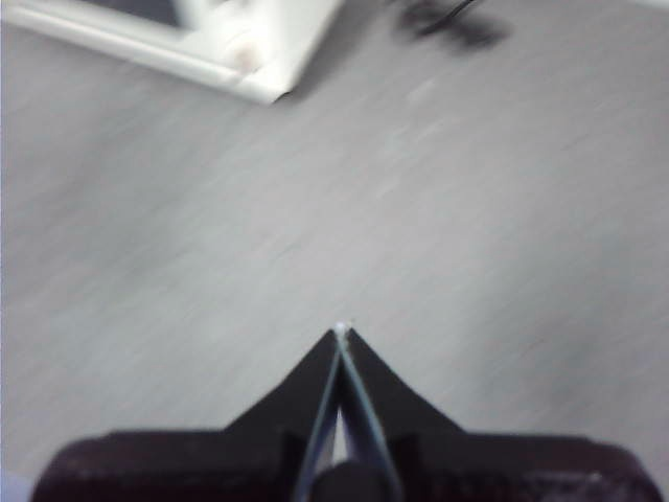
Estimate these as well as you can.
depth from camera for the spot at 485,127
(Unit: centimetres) about 53.9 centimetres
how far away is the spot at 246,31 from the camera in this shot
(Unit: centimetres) about 44.0 centimetres
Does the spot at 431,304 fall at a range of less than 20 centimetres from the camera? no
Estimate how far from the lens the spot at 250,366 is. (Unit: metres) about 0.407 metres
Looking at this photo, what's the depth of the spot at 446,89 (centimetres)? about 56.3 centimetres
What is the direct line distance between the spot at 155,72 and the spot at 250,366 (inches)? about 14.4 inches
